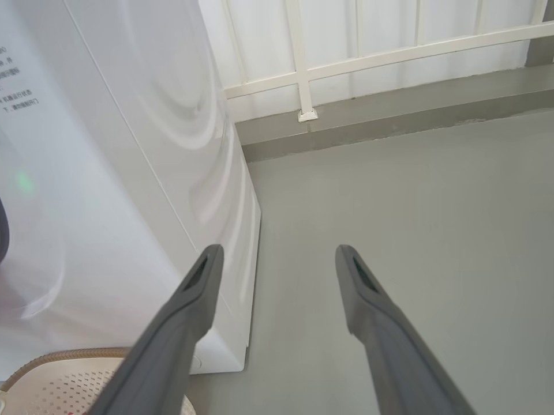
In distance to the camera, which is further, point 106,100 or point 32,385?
point 32,385

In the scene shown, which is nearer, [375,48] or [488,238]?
[488,238]

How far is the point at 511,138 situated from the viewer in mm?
901

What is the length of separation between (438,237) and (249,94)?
2.979ft

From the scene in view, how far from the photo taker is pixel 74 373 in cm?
42.2

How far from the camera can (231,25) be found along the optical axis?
104.2cm

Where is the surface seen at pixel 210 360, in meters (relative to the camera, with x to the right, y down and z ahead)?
(-0.104, 0.241, 0.424)

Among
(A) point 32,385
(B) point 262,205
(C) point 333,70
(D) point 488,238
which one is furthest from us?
(C) point 333,70

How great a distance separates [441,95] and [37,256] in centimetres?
126.7

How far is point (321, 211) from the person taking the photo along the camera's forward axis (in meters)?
0.80

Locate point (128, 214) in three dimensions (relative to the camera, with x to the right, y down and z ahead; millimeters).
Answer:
(-134, 6, 251)

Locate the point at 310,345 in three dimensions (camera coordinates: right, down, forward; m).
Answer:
(0.059, 0.249, 0.492)

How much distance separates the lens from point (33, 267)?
32.2 cm

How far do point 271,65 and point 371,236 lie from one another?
2.594 feet

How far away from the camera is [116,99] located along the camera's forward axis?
0.25 meters

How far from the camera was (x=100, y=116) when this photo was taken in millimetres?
225

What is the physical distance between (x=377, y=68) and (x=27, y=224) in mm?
1258

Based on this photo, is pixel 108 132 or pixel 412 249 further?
pixel 412 249

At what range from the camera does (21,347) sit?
41.0cm

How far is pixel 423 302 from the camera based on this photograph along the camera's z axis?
516 mm

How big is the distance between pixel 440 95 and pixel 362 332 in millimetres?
1251

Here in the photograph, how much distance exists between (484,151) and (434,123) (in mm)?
214

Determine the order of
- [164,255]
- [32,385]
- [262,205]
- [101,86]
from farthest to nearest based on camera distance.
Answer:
[262,205] > [32,385] > [164,255] > [101,86]
